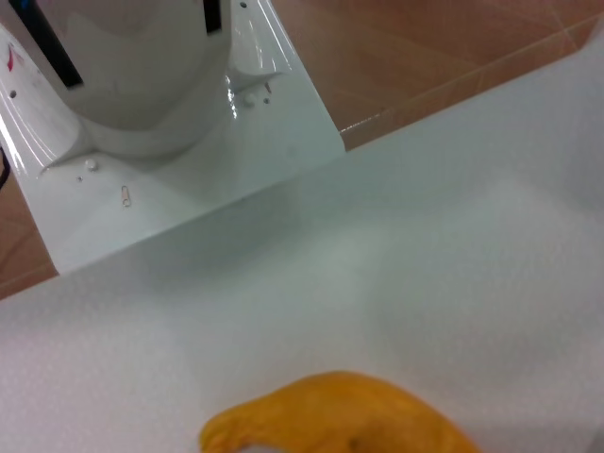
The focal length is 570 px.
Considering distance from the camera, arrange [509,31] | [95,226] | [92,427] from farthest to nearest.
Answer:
[509,31], [95,226], [92,427]

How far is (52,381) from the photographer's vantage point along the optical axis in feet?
0.697

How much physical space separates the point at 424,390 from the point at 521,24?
37.39 inches

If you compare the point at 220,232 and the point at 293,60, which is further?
the point at 293,60

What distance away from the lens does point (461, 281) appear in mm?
236

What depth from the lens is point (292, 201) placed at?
233mm

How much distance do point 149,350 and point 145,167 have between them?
0.502 metres

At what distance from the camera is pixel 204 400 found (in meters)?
0.218

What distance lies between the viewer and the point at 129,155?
2.217ft

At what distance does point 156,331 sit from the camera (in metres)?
0.219

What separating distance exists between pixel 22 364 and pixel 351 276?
12.8cm

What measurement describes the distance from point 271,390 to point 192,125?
48.7cm

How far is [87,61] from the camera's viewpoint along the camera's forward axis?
51.4cm

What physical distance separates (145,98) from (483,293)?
0.444 metres

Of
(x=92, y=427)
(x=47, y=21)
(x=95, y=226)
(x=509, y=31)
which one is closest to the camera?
(x=92, y=427)

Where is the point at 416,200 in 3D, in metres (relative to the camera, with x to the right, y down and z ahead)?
(0.045, -0.012, 0.239)

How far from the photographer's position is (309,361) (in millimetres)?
225

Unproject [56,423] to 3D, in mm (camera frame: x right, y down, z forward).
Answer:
(-92, 71, 210)

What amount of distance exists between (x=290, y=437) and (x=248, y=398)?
0.93 inches

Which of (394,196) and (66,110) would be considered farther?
(66,110)

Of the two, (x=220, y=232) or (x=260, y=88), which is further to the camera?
(x=260, y=88)

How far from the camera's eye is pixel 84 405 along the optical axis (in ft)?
0.697

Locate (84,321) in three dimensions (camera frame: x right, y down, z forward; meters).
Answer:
(-0.084, 0.035, 0.217)
